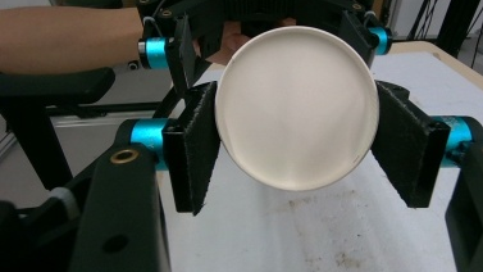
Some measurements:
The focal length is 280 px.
(1) To pick up the paper cup, how wide is it across? No need to be exact. Reply in plain English.
Solution: 5 centimeters wide.
